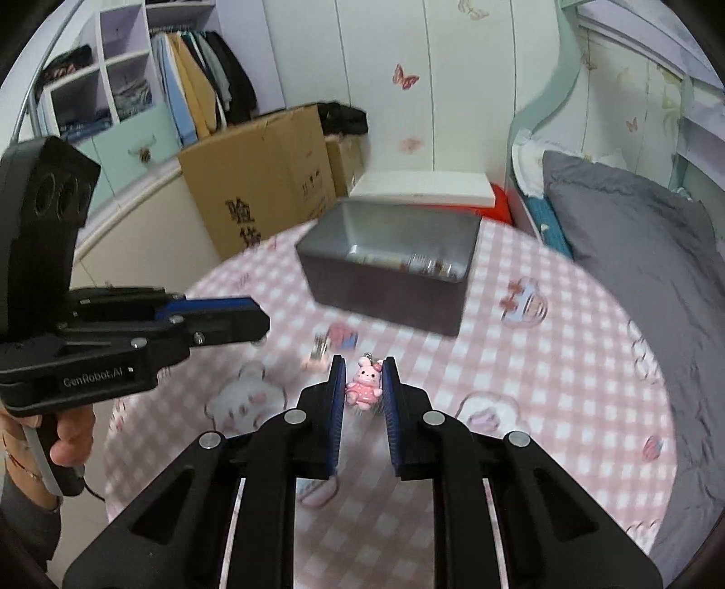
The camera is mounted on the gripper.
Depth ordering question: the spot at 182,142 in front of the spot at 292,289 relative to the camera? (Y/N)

N

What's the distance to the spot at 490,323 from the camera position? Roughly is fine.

about 9 inches

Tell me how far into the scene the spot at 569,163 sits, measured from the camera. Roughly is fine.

about 31 inches

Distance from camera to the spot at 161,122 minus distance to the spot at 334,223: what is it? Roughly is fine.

about 17 inches

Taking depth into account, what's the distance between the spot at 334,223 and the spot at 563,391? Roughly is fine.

about 10 inches

